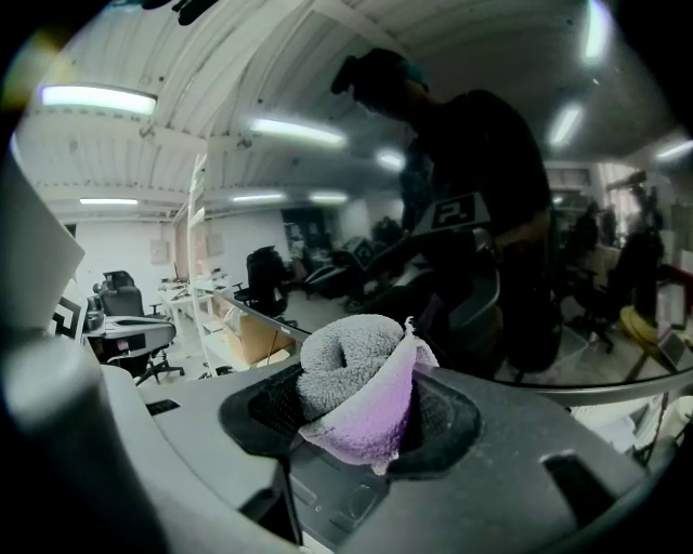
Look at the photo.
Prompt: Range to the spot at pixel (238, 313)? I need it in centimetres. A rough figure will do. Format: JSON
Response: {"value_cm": 70}

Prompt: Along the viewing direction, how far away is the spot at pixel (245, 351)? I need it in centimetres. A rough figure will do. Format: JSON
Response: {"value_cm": 69}

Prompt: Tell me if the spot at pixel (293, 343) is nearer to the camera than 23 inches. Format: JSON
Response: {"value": false}

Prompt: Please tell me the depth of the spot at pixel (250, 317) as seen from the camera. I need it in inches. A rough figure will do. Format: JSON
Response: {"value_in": 29}

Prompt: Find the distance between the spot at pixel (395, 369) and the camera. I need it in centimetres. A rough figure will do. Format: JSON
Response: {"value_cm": 7}

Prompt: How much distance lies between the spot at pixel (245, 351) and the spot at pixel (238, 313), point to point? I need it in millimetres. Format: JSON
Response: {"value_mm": 189}

